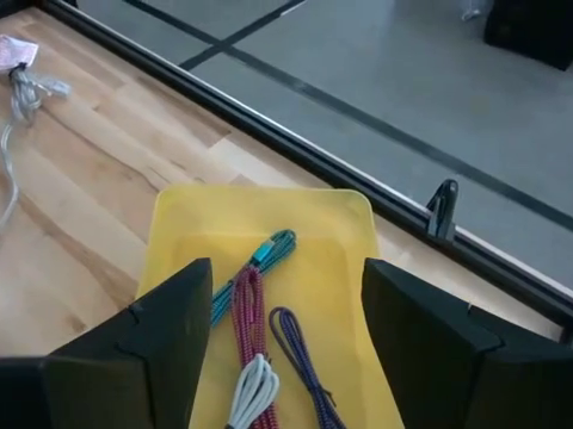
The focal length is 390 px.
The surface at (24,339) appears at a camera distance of 0.308 m.
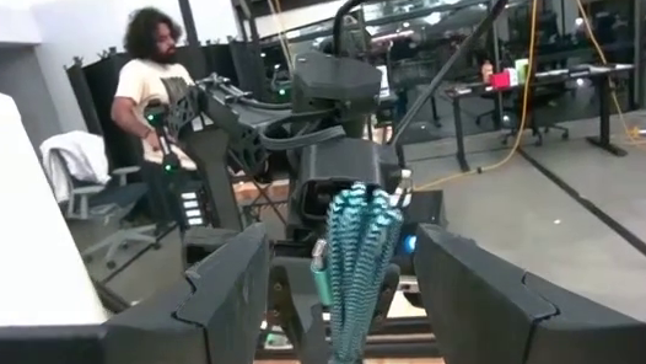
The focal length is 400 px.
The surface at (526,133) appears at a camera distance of 4.788 m.
